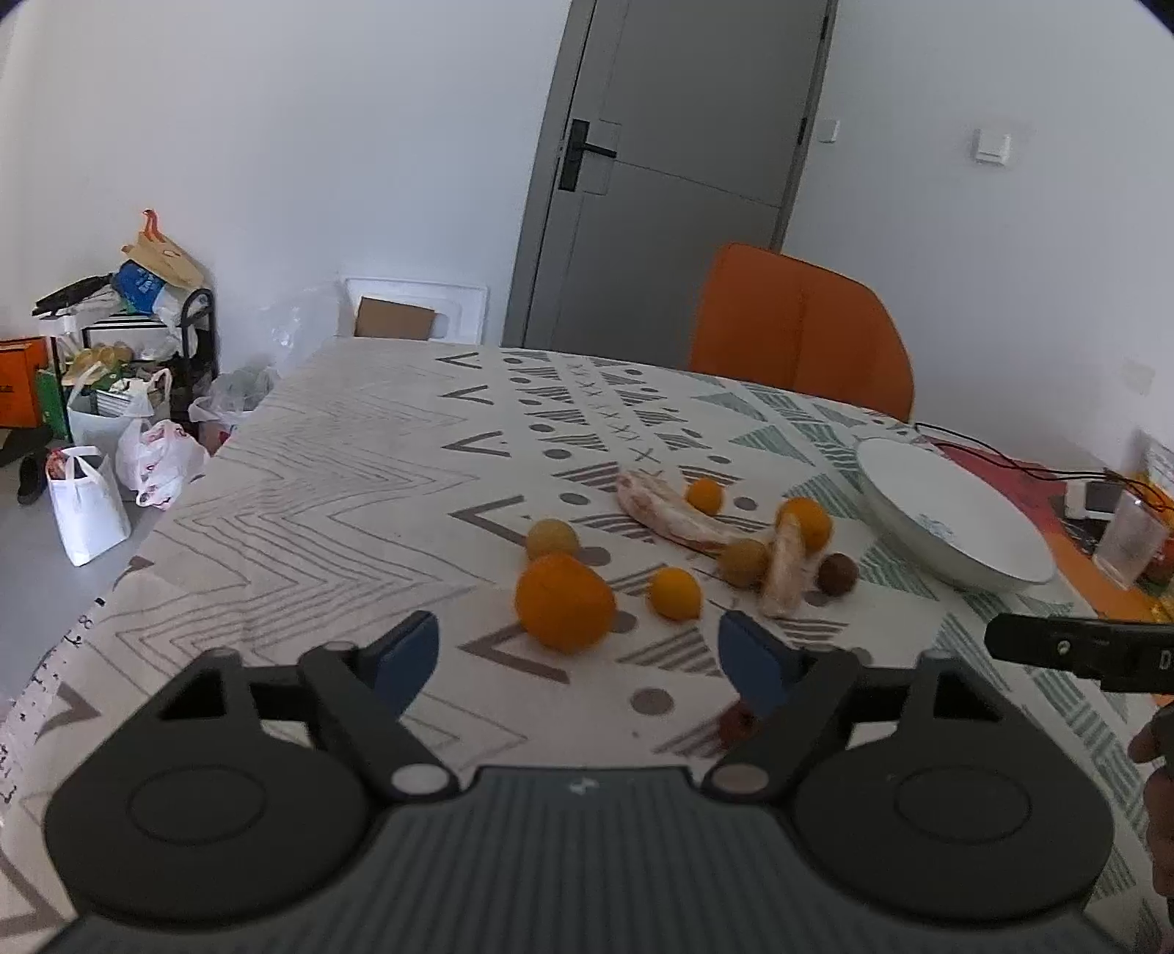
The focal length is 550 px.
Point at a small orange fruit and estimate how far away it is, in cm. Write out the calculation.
Position in the image: (564, 604)
Edge pixels: (524, 571), (603, 636)
Span in the image = √((603 − 524)² + (636 − 571)²) = 102 px
True span ≈ 4.2 cm
Depth = focal length × true span ÷ span in the image = 550 × 4.2 ÷ 102 = 22.6 cm
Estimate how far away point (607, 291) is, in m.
1.669
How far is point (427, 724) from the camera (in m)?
0.175
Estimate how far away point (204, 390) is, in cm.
142.5
